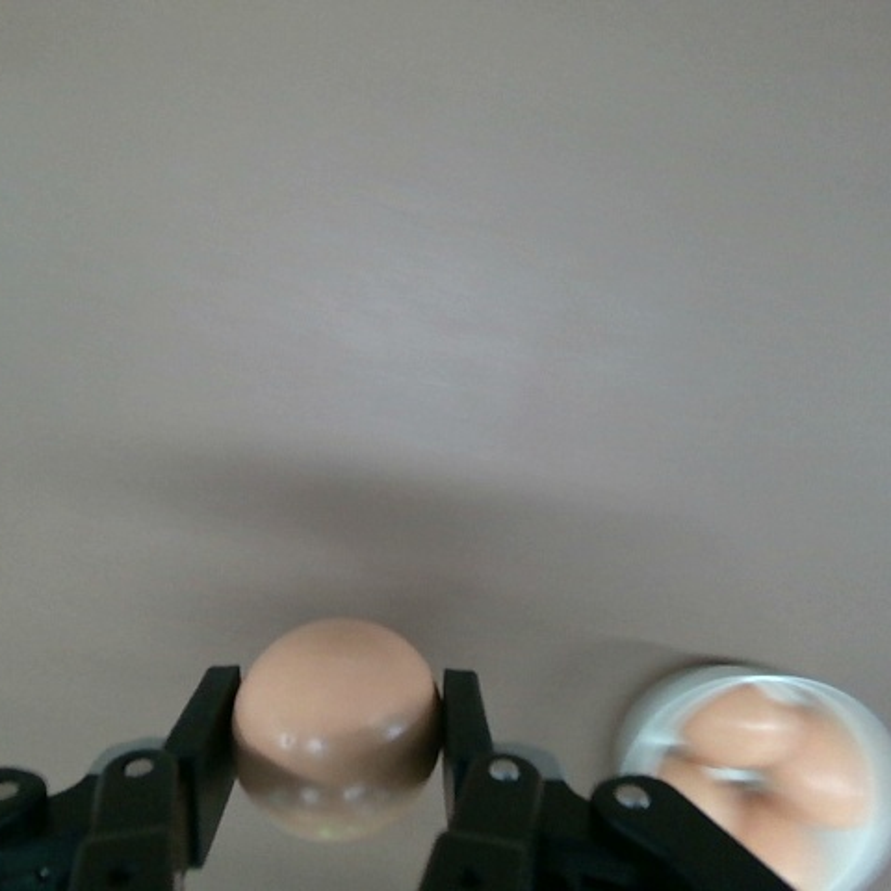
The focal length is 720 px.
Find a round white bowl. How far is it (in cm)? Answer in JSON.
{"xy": [888, 787], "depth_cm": 34.2}
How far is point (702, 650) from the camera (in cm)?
37.9
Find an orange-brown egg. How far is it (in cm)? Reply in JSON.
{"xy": [338, 724], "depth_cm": 12.6}
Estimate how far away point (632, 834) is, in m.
0.10
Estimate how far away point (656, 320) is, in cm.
36.6
